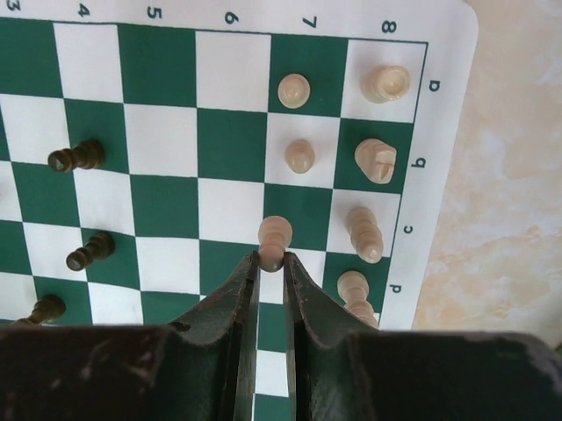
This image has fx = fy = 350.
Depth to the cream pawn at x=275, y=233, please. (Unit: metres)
It's about 0.151 metres away.

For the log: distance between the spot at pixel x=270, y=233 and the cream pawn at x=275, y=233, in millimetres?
Looks like 2 millimetres.

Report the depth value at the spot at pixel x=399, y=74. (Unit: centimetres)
Roughly 13.8 centimetres from the viewpoint.

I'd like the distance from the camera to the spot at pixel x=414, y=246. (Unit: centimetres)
Depth: 19.1 centimetres.

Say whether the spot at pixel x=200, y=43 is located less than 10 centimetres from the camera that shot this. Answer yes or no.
No.

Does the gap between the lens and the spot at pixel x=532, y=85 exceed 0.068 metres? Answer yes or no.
Yes.

